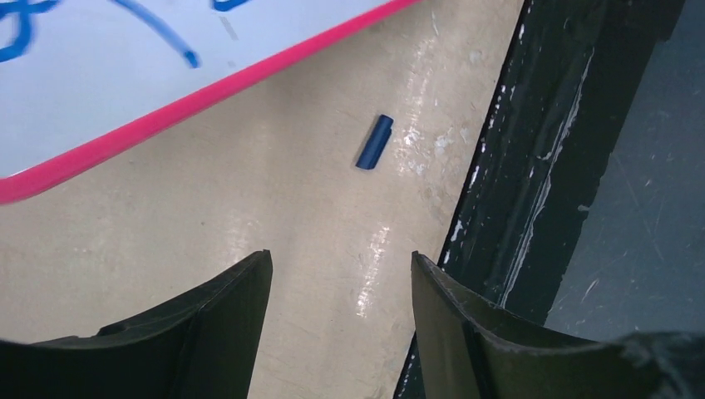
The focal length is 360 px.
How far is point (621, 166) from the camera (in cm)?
29.7
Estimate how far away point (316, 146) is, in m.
0.259
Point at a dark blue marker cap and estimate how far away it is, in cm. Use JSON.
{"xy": [380, 133], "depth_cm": 26.1}
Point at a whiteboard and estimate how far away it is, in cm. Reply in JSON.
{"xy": [106, 60], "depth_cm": 10.2}
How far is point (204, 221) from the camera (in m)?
0.255
